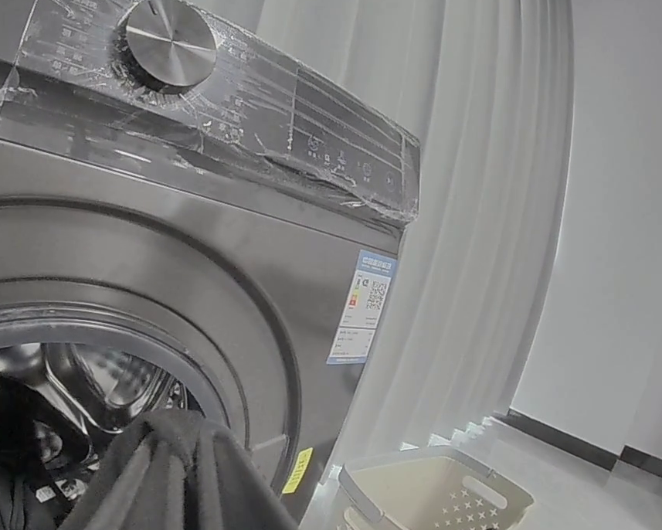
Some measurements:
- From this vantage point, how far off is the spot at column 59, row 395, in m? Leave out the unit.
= 0.473
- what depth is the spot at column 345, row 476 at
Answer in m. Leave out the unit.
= 0.679
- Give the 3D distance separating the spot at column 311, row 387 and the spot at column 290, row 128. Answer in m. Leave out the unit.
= 0.234
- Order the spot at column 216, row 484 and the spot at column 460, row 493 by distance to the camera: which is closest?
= spot at column 216, row 484
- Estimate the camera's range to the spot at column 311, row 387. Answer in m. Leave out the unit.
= 0.380
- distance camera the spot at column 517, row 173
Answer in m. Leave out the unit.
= 1.706
